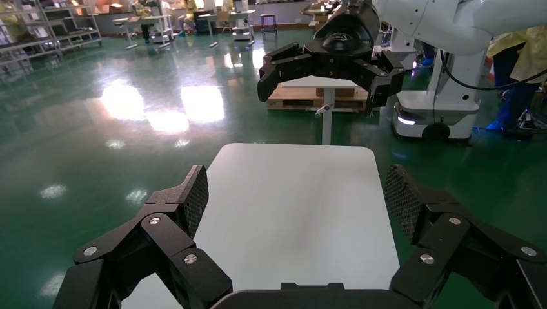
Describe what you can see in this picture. A black gripper is open over a white tabletop in a large workshop with a shiny green floor, with another black gripper, a white robot and some people at tables further back.
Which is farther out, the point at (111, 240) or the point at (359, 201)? the point at (359, 201)
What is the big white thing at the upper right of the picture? A robot with a white arm
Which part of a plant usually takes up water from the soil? The roots
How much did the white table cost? I can't tell its price from the photo.
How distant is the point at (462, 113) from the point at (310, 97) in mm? about 1175 millimeters
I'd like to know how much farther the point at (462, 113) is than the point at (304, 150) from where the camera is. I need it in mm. about 811 millimeters
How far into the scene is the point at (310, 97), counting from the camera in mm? about 2526 millimeters
